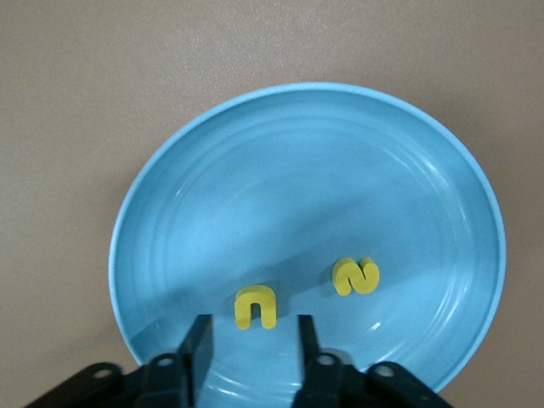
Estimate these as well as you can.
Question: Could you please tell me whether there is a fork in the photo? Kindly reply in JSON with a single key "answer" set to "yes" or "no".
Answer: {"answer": "no"}

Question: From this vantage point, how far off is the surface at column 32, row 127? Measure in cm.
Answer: 16.2 centimetres.

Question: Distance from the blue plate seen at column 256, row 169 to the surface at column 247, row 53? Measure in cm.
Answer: 5.5 centimetres.

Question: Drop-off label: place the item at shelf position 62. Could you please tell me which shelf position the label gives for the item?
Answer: The label gives shelf position 62.

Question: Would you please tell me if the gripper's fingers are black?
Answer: Yes, they are black.

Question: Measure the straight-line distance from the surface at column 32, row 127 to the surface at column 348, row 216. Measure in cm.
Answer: 16.6 centimetres.

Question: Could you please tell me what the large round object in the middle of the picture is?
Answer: It is a blue plate.

